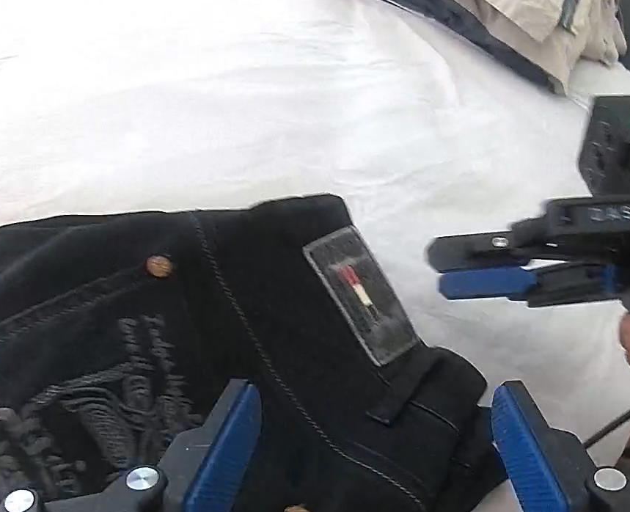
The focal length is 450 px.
How far off is pixel <302, 228> from whoever took this picture?
a. 26.1 cm b. 5.7 cm c. 12.2 cm
=> a.
Of pixel <317, 247> and pixel <584, 509>, which lies nearer to the camera?
a. pixel <317, 247> b. pixel <584, 509>
=> b.
i need the depth for pixel <629, 153>
a. 16.9 cm b. 7.7 cm
=> a.
